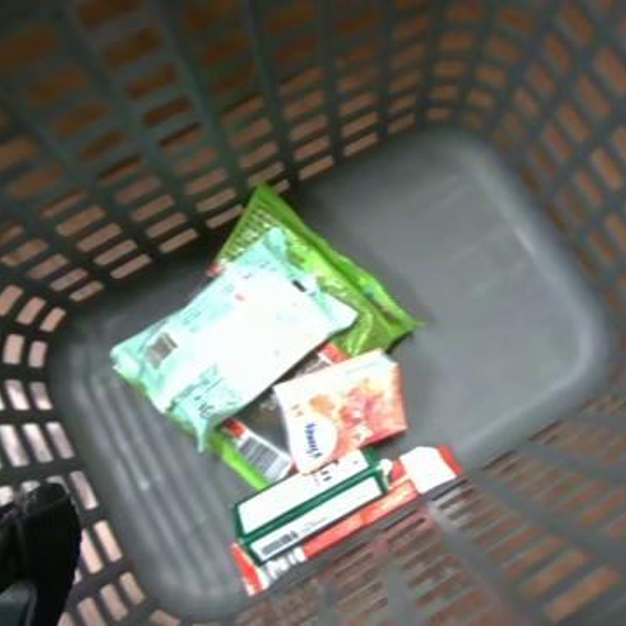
Left/right offset of the pale mint packet with respect to the end effector, in millimeters? Answer: Left by 90 mm.
What's the approach distance from the fingertips to the pale mint packet, in millimeters? Answer: Around 225 mm.
